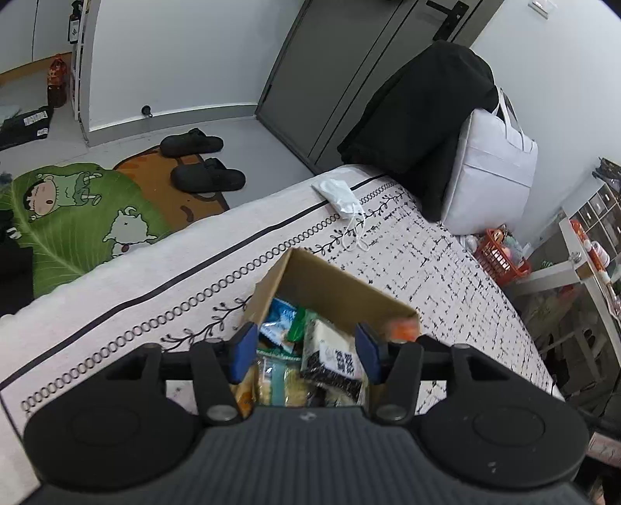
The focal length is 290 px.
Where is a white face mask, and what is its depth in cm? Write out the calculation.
Pixel: (335, 190)
Opposite edges: (327, 177), (365, 250)
Apparent span = √((365 - 327)² + (250 - 177)²) = 82 px
Real span ≈ 13.6 cm
Distance = focal length · real span / apparent span = 290 · 13.6 / 82 = 48.1 cm
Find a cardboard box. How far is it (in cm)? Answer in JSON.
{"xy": [300, 277], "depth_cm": 29.0}
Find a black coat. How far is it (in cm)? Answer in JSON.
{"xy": [406, 132], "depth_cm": 50.2}
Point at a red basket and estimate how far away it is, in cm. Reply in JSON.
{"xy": [495, 262], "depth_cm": 55.4}
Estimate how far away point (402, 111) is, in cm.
49.8
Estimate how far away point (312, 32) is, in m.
1.028
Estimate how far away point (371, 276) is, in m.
0.413
